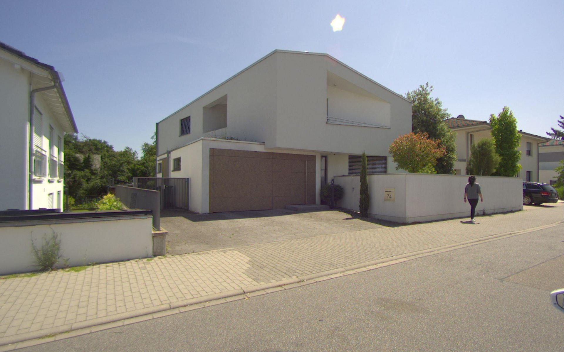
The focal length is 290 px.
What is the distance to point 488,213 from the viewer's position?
43.1 ft

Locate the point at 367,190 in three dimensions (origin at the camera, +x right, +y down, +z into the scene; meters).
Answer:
(3.44, 0.51, 11.87)

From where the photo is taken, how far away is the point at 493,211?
1375 centimetres

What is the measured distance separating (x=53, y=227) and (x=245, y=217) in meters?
6.14

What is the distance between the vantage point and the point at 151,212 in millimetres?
6347

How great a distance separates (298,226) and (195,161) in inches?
213

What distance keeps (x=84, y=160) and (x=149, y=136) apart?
815 cm

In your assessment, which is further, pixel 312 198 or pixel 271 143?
pixel 312 198

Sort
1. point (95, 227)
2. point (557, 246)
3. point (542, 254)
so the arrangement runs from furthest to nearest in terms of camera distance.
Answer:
point (557, 246), point (542, 254), point (95, 227)

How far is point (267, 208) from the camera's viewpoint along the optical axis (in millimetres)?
12778

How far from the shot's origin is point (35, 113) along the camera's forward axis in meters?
9.66

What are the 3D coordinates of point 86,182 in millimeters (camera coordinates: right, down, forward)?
(-24145, 445, 35376)

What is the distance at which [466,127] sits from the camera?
24.4m

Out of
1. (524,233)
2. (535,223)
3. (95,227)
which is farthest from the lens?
(535,223)

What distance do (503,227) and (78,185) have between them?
4201 centimetres

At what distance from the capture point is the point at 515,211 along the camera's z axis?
14.0 metres

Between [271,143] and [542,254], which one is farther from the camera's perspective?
[271,143]

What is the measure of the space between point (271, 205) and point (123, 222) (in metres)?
7.95

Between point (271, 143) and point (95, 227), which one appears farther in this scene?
point (271, 143)

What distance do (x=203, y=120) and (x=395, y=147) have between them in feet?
36.1

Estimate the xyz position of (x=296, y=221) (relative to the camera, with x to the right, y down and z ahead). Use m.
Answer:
(0.41, 1.42, 9.93)

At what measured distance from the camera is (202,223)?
30.3ft

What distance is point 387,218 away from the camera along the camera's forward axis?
10754mm
